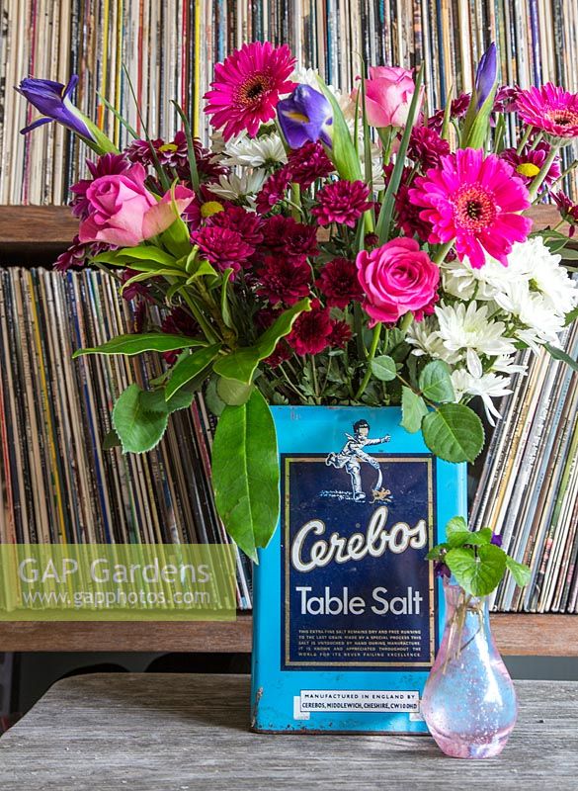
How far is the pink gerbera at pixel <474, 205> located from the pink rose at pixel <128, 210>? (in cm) Approximately 23.8 cm.
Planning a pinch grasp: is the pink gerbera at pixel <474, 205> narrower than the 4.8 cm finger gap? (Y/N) N.
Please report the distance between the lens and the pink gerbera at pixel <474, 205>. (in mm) Approximately 811 mm.
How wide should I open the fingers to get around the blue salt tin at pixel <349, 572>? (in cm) Approximately 13.7 cm.
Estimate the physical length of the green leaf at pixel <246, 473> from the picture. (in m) Approximately 0.121 m.
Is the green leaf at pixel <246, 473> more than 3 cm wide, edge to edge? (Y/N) Y.
